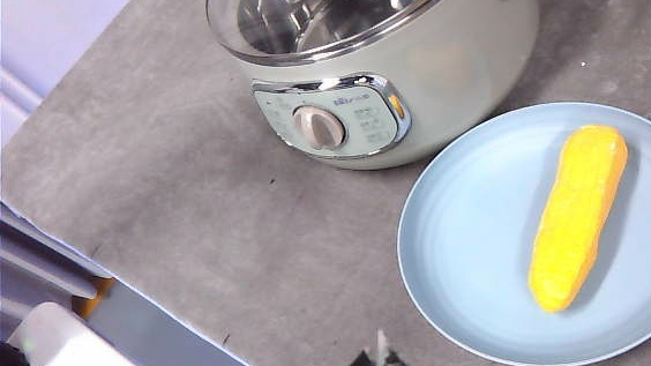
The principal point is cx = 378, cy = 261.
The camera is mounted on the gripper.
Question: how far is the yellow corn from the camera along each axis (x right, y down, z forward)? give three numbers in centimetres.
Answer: (13.8, -6.9, 33.7)

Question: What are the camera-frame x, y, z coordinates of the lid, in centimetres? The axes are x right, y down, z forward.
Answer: (-9.2, -19.6, 43.5)

